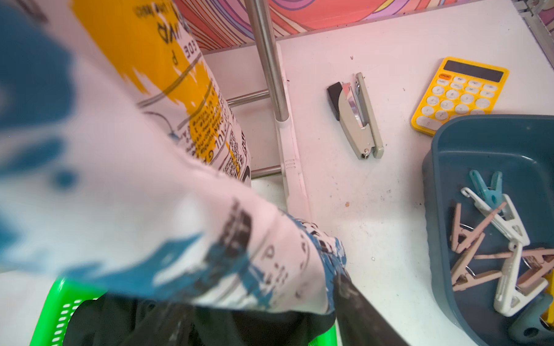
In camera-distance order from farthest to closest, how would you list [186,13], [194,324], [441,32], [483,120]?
[186,13], [441,32], [483,120], [194,324]

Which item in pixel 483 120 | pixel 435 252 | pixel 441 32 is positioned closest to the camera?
pixel 435 252

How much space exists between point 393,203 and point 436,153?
0.09m

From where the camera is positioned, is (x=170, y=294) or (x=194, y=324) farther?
(x=194, y=324)

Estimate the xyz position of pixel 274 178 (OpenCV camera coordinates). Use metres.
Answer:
(-0.007, 0.010, 0.371)

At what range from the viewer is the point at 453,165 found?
0.32 m

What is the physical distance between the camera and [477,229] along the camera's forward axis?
272mm

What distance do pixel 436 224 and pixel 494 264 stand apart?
94 millimetres

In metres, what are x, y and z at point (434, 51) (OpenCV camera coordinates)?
(0.294, -0.213, 0.409)

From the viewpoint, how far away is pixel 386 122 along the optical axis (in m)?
0.37

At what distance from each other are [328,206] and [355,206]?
40 mm

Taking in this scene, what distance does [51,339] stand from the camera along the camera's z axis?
252 mm

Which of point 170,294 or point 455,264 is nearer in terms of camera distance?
point 170,294

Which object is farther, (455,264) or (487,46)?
(487,46)

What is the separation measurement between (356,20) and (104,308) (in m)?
0.70

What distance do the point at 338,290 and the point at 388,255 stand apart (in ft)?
0.81

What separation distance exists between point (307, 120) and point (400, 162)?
169 mm

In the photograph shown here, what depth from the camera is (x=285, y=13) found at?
481mm

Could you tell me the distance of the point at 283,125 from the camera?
1.144 ft

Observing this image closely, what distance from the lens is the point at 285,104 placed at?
0.32m

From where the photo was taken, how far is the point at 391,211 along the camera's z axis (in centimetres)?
31.9

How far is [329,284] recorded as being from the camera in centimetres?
9.9

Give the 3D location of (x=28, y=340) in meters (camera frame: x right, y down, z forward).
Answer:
(-0.452, 0.285, 0.345)
